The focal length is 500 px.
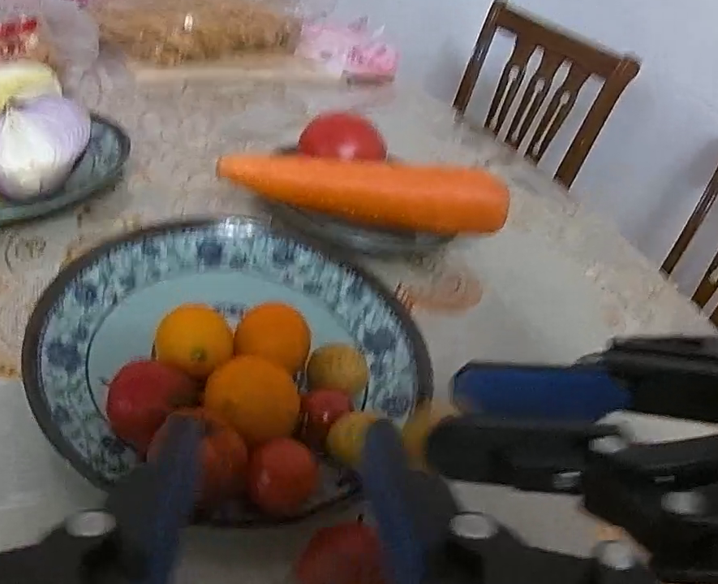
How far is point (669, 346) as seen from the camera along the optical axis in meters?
0.16

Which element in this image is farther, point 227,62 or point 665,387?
point 227,62

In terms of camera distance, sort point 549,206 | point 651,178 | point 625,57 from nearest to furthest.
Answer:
point 549,206 → point 625,57 → point 651,178

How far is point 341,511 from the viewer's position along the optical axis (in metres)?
0.17

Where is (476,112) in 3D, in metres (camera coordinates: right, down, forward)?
(0.327, -0.475, 1.250)

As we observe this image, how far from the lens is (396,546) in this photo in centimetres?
8.2

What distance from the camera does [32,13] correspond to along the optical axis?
359 mm

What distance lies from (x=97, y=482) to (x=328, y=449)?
81 mm

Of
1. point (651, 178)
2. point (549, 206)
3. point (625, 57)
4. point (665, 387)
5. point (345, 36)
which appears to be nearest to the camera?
point (665, 387)

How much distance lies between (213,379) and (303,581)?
2.98 inches

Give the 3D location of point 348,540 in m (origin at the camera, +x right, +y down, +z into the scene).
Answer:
(-0.001, 0.077, 0.141)

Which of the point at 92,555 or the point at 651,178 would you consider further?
the point at 651,178

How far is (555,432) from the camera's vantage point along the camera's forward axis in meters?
0.11

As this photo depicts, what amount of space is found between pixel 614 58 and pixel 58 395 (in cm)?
114.3

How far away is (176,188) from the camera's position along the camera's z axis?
1.049ft

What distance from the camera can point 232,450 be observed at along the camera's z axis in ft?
0.47

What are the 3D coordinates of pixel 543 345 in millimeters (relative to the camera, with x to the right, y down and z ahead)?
(115, 32, 293)

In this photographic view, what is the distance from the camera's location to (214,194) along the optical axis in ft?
1.07

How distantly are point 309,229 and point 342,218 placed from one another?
0.072 feet

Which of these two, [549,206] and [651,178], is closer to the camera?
[549,206]

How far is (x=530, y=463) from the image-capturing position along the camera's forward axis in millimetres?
111

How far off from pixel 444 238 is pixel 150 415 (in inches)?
9.21

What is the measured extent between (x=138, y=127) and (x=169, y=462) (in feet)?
1.23
